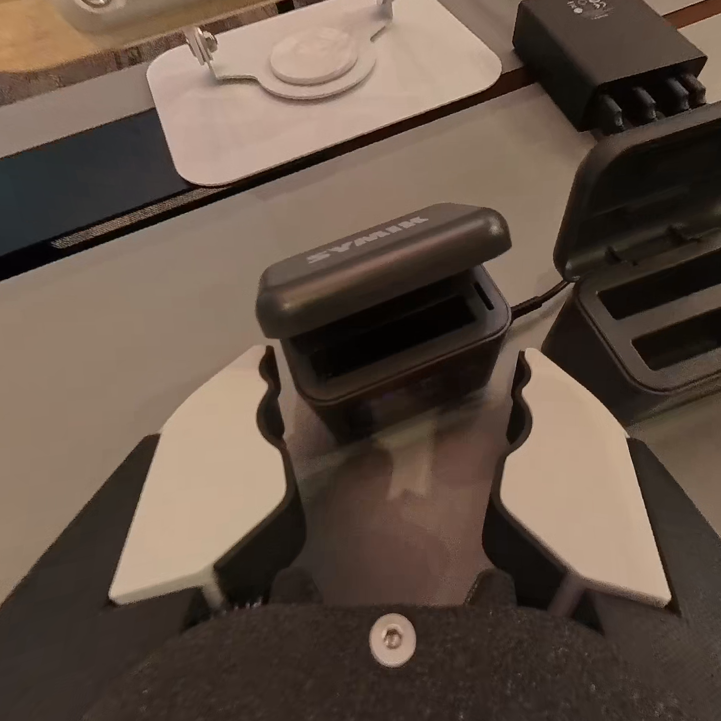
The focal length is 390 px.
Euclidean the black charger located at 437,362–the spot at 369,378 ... 2.2cm
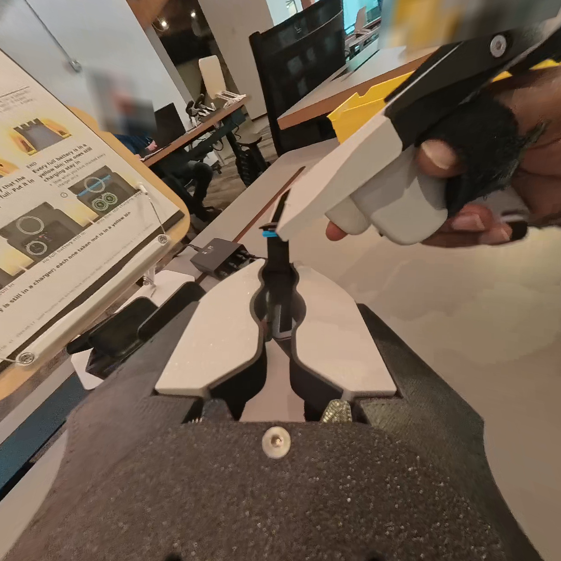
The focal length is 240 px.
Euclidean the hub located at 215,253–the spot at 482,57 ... 38.5cm
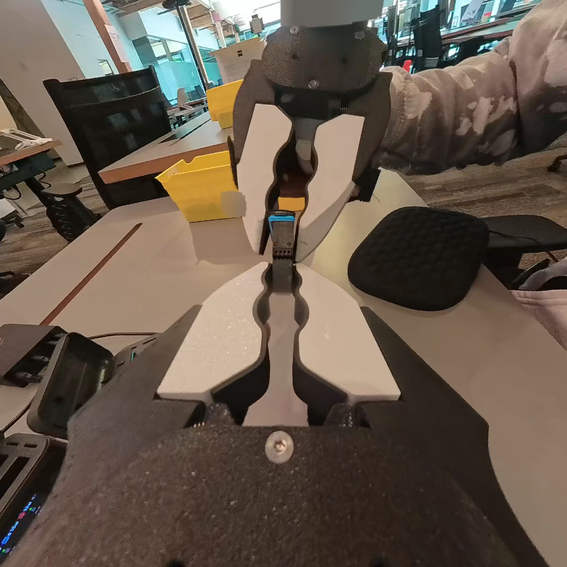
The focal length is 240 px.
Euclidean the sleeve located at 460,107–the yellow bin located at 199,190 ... 39.4cm
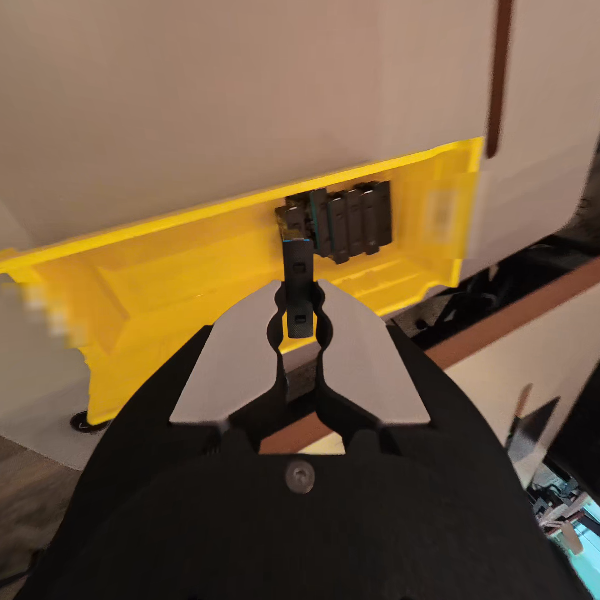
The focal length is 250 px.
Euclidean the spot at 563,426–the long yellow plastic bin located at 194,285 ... 89.4cm
